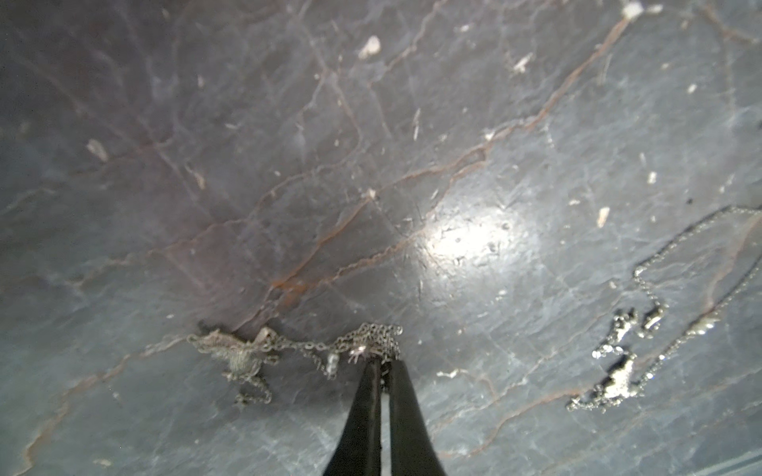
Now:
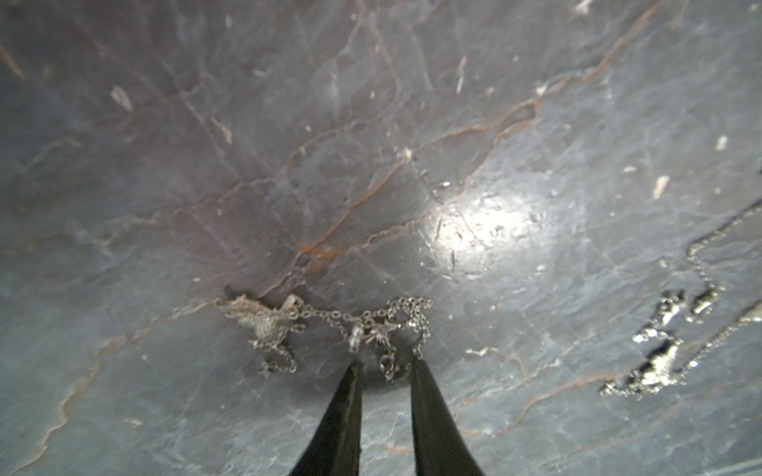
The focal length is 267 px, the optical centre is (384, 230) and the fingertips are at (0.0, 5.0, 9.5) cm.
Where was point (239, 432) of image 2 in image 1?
[213, 467]
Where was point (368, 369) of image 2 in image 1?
[342, 396]
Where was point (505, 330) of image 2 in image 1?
[472, 352]
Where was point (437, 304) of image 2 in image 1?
[406, 330]
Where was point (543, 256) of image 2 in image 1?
[503, 282]
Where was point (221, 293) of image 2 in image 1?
[194, 329]
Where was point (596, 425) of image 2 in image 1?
[566, 439]
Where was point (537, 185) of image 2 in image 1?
[492, 218]
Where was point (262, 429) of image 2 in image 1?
[238, 463]
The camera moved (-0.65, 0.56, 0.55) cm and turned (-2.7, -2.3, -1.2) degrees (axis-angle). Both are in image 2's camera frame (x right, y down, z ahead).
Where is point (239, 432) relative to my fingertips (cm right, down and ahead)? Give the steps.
In image 1: (213, 467)
Lens distortion: small, but non-square pixels can throw off triangulation
Estimated depth ≈ 9.9 cm
Right of the camera ≈ -5.4 cm
Down from the camera ≈ 7.1 cm
Offset = (right, down, depth) - fingertips = (-5.4, 7.1, 9.9) - (0.0, 5.0, 9.5) = (-5.4, 2.1, 0.4) cm
Would closing now pinch that exact spot? no
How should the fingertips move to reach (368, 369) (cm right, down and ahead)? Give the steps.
In image 1: (342, 396)
Lens distortion: small
With the camera's turn undone = (342, 396) rotated by (2.7, 2.3, 1.2) degrees = (351, 377)
Shift in x = 351 - 368 = -17 px
Pixels from centre = 351 - 384 = -33 px
Depth = (focal length · move right - pixels from centre · move ahead) / shift = (267 · (-0.65) - (-33) · 0.55) / (-17) = (-173.55 - (-18.15)) / (-17) = -155.4 / (-17) = 9.1 cm
Right of the camera ≈ -0.5 cm
Down from the camera ≈ 4.5 cm
Offset = (right, down, depth) - fingertips = (-0.5, 4.5, 9.1) - (0.0, 5.0, 9.5) = (-0.5, -0.5, -0.4) cm
Would closing now pinch that exact spot? yes
